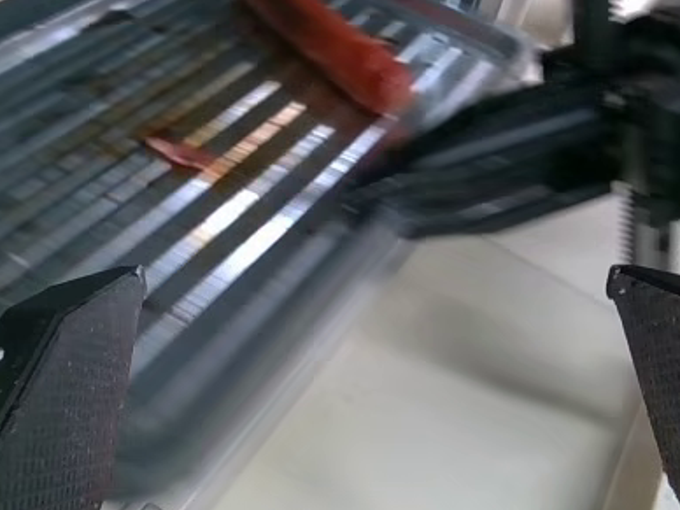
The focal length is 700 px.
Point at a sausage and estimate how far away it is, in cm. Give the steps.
Pixel: (351, 58)
Opposite edges: (298, 51), (332, 11)
Span in pixels = √((332 − 298)² + (51 − 11)²) = 52 px
Physical span ≈ 1.9 cm
Distance from the camera = focal length × physical span / span in pixels = 700 × 1.9 / 52 = 25.6 cm
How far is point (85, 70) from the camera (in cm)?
24.2
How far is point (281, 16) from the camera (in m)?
0.257
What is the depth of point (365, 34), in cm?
26.8
